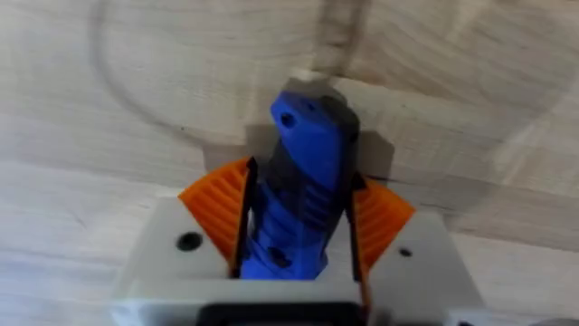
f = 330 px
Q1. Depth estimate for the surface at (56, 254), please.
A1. In this image, the depth of the surface at (56, 254) is roughly 24.9 centimetres.

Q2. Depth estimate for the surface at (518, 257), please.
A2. In this image, the depth of the surface at (518, 257) is roughly 24.2 centimetres.

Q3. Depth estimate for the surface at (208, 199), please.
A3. In this image, the depth of the surface at (208, 199) is roughly 17.2 centimetres.

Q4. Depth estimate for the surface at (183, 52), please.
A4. In this image, the depth of the surface at (183, 52) is roughly 16.4 centimetres.

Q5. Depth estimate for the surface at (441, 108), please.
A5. In this image, the depth of the surface at (441, 108) is roughly 17.8 centimetres.

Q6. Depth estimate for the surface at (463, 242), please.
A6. In this image, the depth of the surface at (463, 242) is roughly 23.4 centimetres.

